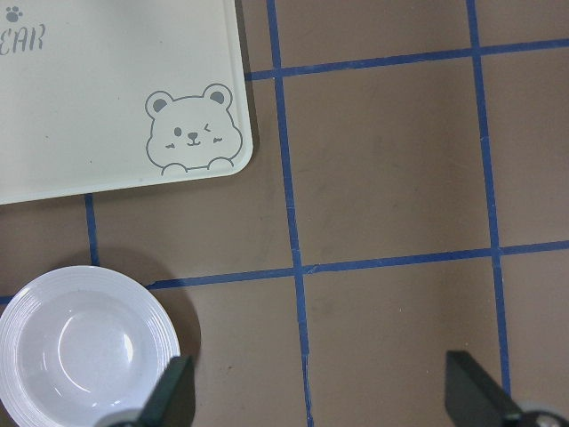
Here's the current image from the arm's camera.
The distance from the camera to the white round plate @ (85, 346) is 50.1 cm.
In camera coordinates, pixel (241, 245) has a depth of 50.1 cm.
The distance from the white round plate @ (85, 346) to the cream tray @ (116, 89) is 31.3 cm.
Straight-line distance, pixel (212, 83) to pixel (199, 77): 1.7 cm.
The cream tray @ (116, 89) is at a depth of 49.9 cm.
